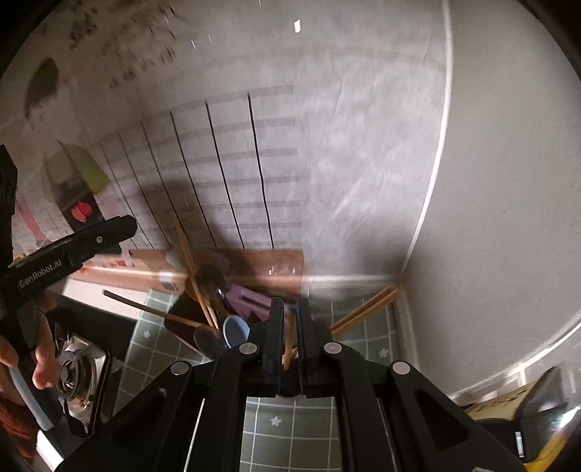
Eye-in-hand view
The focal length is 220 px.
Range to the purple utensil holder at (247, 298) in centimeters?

25.8

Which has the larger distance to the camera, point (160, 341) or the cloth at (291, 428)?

point (160, 341)

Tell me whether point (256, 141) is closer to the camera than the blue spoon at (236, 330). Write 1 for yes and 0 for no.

1

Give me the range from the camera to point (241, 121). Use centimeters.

17.8

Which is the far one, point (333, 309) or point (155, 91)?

point (333, 309)

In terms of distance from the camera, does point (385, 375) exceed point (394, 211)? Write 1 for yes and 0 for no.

0

